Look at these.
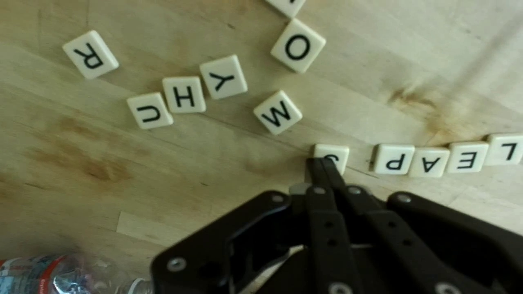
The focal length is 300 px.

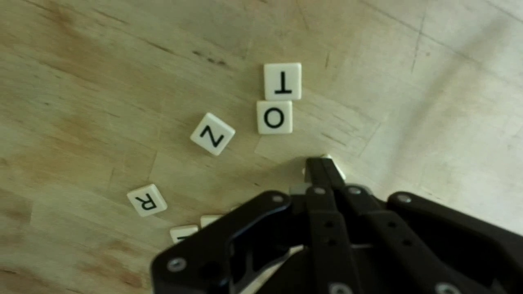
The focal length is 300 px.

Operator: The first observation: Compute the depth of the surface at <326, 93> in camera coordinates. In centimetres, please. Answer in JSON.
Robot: {"result_cm": 15.1}
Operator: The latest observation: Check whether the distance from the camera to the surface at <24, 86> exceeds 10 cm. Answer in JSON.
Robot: {"result": true}
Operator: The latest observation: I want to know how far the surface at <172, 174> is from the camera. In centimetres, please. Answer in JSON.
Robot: {"result_cm": 18.2}
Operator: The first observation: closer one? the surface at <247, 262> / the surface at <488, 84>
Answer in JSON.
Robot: {"result": "surface at <247, 262>"}
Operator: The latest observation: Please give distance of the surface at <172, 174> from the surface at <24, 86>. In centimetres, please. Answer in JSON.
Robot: {"result_cm": 9.2}
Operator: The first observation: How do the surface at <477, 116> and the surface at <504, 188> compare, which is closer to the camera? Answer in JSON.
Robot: {"result": "surface at <477, 116>"}
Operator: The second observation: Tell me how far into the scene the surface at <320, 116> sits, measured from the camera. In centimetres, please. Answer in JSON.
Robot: {"result_cm": 16.3}
